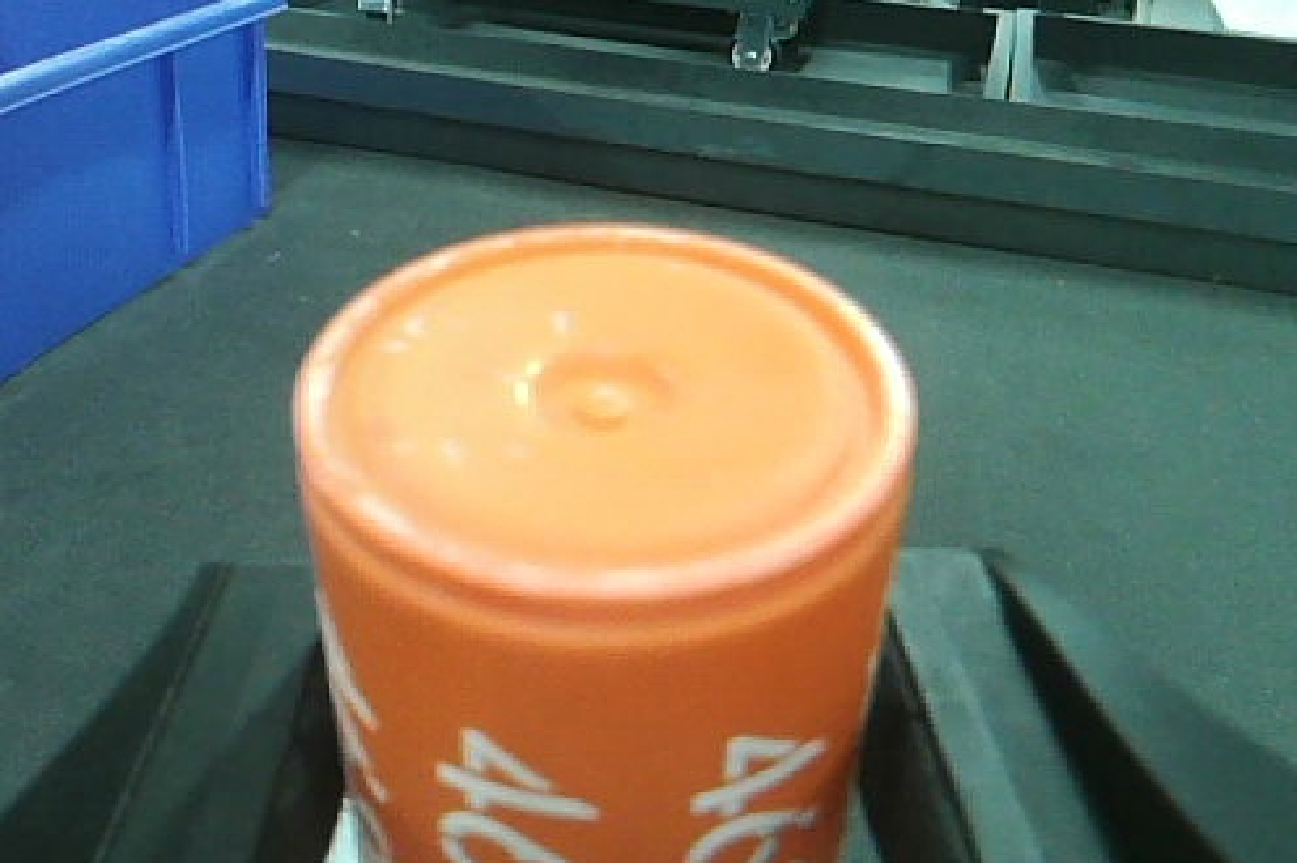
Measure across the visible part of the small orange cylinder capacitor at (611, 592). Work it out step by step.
True size ≈ 4.1 cm
Edge pixels: (315, 592), (890, 592)
Size in pixels = 890 - 315 = 575 px
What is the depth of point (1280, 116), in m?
1.59
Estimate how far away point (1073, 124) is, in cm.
110.6
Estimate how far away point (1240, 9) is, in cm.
197.5
